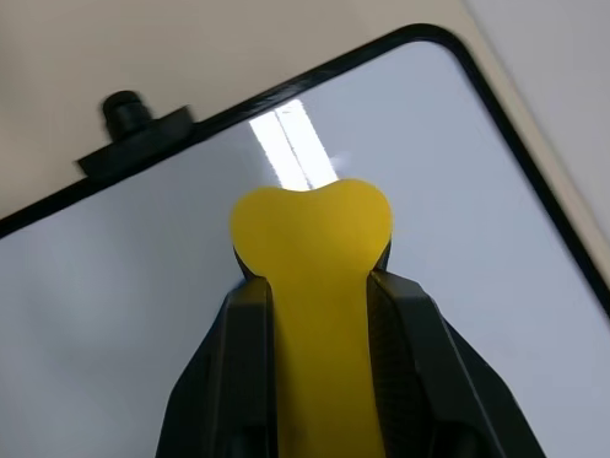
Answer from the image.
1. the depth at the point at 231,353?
The point at 231,353 sits about 6.9 centimetres away.
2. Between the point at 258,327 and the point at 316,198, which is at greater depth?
The point at 316,198 is more distant.
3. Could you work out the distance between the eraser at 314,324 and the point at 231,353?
~2.7 centimetres
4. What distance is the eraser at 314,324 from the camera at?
The eraser at 314,324 sits about 9.3 centimetres away.
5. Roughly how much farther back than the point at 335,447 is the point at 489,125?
Close to 4.2 centimetres.
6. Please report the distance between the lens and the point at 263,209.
Approximately 10.1 centimetres.
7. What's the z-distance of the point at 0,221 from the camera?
I'd estimate 11.2 centimetres.
